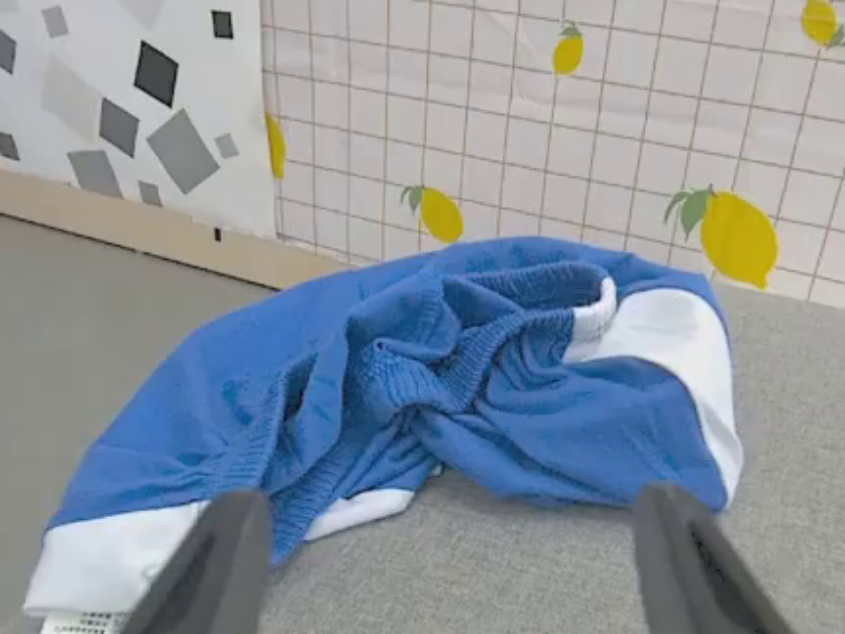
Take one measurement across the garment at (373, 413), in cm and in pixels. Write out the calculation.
Real span ≈ 21.8 cm
Edges: (80, 463), (728, 353)
Apparent span = √((728 - 80)² + (463 - 353)²) = 657 px
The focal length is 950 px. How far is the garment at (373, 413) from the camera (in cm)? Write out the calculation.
Distance = focal length · real span / apparent span = 950 · 21.8 / 657 = 31.5 cm
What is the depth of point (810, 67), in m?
0.86
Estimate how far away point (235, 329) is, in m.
0.36
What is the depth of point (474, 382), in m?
0.33
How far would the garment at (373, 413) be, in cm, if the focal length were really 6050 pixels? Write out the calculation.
Distance = focal length · real span / apparent span = 6050 · 21.8 / 657 = 200.7 cm
